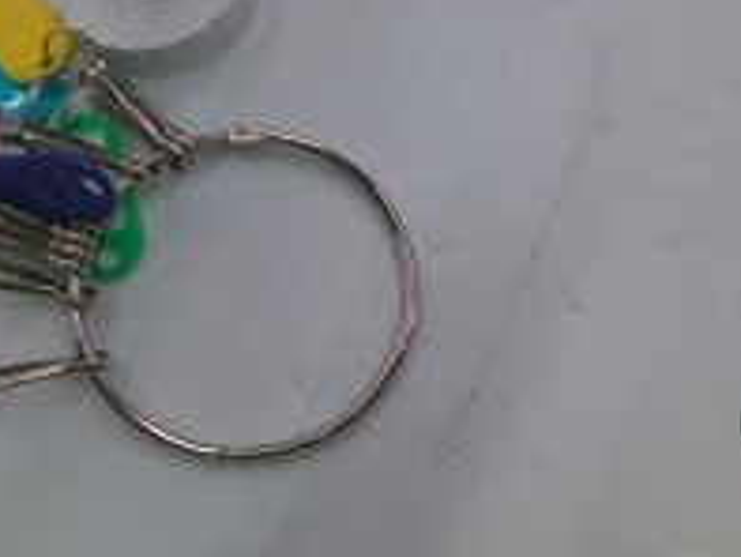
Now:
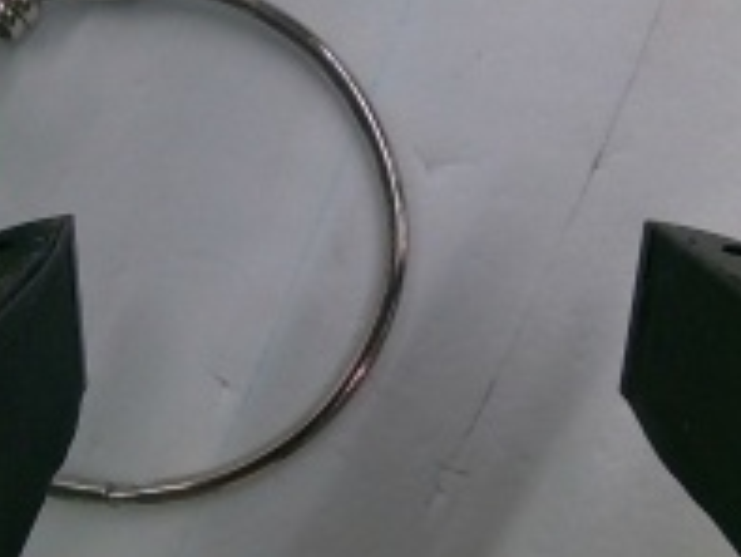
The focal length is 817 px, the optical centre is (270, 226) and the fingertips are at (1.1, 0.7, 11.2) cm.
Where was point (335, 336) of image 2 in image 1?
[372, 356]
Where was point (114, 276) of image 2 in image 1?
[231, 315]
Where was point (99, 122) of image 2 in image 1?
[229, 220]
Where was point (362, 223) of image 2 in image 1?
[391, 286]
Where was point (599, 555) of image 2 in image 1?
[549, 509]
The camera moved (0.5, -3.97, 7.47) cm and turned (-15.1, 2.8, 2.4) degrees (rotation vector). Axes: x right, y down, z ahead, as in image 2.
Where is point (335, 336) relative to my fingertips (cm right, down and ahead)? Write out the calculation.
Same point in image 1: (372, 356)
Lens distortion: small
With the camera's turn undone = (372, 356) rotated by (15.1, -2.8, -2.4) degrees = (332, 136)
Parallax in y = 136 - 336 = -200 px
Pixels from centre = 136 - 226 = -90 px
Depth = (focal length * move down - pixels from centre * move ahead) / parallax = (817 * (-3.97) - (-90) * 7.47) / (-200) = (-3243.49 - (-672.3)) / (-200) = -2571.19 / (-200) = 12.9 cm
Right of the camera = (x - centre x) * depth / focal length = (335 - 270) * 12.9 / 817 = 1.0 cm
Down from the camera = (y - centre y) * depth / focal length = (336 - 226) * 12.9 / 817 = 1.7 cm
From the fingertips = (right, down, depth) - fingertips = (1.0, 1.7, 12.9) - (1.1, 0.7, 11.2) = (-0.1, 1.0, 1.7) cm
Between the fingers? maybe
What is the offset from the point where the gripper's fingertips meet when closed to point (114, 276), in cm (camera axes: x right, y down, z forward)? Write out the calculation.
Same point in image 1: (231, 315)
Lens distortion: small
With the camera's turn undone = (231, 315) rotated by (15.1, -2.8, -2.4) degrees = (190, 101)
Parallax in y = 101 - 276 = -175 px
Pixels from centre = 101 - 226 = -125 px
Depth = (focal length * move down - pixels from centre * move ahead) / parallax = (817 * (-3.97) - (-125) * 7.47) / (-175) = (-3243.49 - (-933.75)) / (-175) = -2309.74 / (-175) = 13.2 cm
Right of the camera = (x - centre x) * depth / focal length = (114 - 270) * 13.2 / 817 = -2.5 cm
Down from the camera = (y - centre y) * depth / focal length = (276 - 226) * 13.2 / 817 = 0.8 cm
From the fingertips = (right, down, depth) - fingertips = (-2.5, 0.8, 13.2) - (1.1, 0.7, 11.2) = (-3.6, 0.1, 2.0) cm
Between the fingers? no
